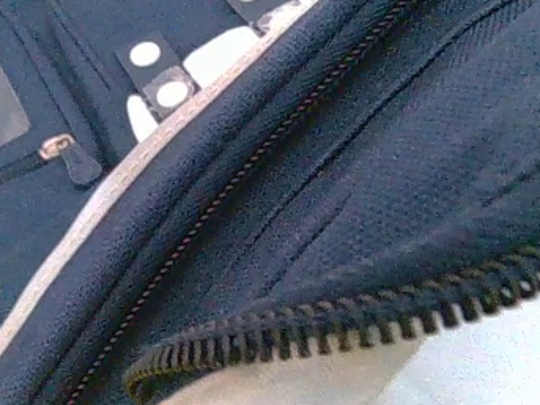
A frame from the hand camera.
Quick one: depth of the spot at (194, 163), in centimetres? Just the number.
11.0
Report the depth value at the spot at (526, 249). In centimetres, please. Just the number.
6.0
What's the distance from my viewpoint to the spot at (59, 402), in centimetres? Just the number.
11.2
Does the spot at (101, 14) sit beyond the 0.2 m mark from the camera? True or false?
true
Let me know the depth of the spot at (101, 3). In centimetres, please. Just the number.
31.6
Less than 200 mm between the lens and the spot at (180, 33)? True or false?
false
